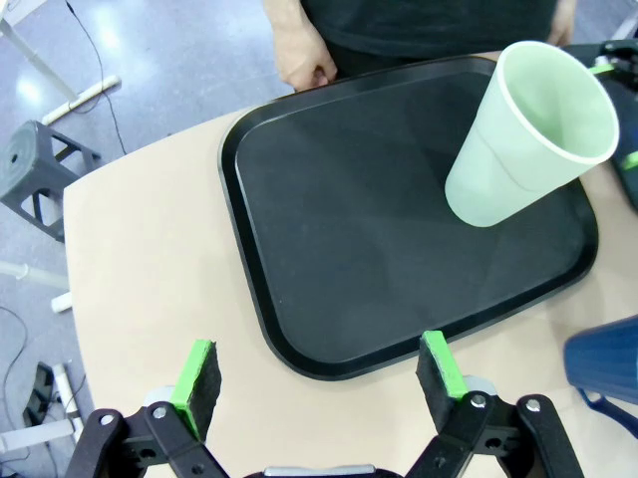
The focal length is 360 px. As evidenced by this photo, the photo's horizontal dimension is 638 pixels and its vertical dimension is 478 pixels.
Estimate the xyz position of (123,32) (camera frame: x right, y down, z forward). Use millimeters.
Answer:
(-1074, -1173, 1530)

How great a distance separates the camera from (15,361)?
44.77 inches

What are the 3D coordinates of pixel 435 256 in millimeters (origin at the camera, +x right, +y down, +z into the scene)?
(101, 9, 303)

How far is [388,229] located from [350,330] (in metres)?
0.093

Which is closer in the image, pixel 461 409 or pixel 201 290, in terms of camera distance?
pixel 461 409

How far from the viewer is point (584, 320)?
0.285m

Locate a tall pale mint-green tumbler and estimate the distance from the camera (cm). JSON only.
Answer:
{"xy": [525, 148], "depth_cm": 17.1}

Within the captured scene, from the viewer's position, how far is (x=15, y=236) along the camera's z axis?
1.279 metres

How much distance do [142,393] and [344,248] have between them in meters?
0.231

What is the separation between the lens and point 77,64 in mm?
1505

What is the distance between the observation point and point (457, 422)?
3.33 inches

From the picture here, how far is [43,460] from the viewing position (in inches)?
40.62

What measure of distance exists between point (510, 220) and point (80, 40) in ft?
7.739

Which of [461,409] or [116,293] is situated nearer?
[461,409]

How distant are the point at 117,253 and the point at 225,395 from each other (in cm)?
17.4

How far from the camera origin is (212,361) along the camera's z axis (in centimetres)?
12.4

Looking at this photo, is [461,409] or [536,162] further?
[536,162]

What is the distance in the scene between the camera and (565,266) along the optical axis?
0.294m
